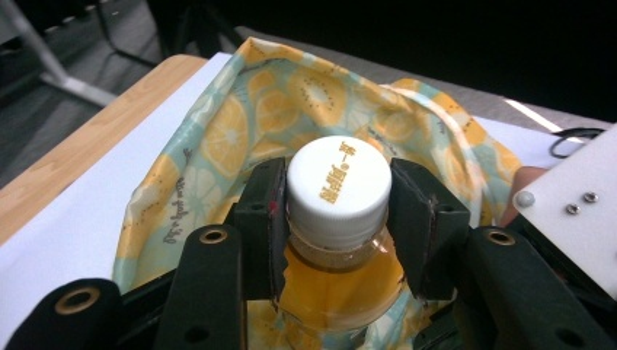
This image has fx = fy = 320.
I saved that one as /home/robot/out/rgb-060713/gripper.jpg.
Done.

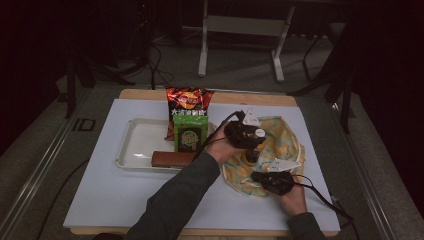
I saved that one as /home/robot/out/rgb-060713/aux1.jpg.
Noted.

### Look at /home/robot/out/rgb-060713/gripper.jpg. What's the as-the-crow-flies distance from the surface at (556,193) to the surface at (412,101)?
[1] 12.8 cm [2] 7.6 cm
[1]

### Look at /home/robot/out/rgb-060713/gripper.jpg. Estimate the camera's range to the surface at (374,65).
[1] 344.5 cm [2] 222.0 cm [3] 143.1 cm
[3]

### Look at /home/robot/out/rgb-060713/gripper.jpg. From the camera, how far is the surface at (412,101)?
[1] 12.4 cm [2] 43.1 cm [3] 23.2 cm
[3]

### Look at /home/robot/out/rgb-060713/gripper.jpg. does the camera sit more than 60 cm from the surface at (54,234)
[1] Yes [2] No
[2]

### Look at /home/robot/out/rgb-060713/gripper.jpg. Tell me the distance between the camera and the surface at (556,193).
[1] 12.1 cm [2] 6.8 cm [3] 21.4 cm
[1]

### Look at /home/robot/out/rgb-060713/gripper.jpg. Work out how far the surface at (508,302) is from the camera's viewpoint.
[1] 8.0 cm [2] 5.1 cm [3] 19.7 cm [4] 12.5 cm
[2]

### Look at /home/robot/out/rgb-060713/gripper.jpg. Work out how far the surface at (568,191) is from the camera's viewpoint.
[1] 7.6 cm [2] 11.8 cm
[2]

